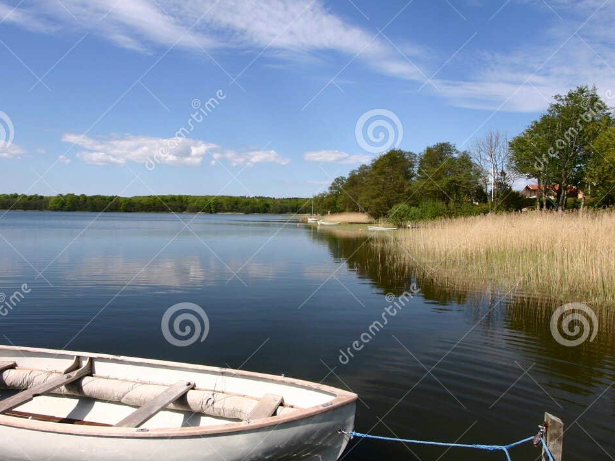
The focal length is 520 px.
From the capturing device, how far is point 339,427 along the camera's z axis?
459 centimetres

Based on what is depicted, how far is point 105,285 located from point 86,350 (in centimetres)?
698

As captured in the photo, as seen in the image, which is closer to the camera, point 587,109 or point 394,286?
point 394,286

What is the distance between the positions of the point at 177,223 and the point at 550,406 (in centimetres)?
6742

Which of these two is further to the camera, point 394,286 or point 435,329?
point 394,286

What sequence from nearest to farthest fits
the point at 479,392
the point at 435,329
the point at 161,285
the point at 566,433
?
the point at 566,433, the point at 479,392, the point at 435,329, the point at 161,285

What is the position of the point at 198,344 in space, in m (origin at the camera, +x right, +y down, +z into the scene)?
(-2.10, 2.20, 9.74)

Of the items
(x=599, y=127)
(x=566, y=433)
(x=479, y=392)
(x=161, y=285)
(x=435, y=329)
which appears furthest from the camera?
(x=599, y=127)

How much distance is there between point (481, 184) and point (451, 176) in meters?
3.99

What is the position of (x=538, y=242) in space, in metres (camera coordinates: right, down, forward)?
(7.48, 0.41, 17.17)

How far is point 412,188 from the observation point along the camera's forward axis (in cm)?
5617

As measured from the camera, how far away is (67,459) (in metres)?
4.55

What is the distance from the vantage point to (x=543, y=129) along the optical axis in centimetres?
4060

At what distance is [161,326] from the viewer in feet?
36.4

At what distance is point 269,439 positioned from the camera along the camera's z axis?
4.33 m

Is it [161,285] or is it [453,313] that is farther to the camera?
[161,285]

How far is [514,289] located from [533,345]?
19.3 ft

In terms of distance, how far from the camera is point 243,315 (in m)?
12.4

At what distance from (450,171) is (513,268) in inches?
1603

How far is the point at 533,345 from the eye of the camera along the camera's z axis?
1000 cm

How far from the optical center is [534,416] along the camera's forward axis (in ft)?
22.3

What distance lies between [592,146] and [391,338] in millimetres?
29111

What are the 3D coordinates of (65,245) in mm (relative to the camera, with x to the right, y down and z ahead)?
(-14408, 888, 29849)
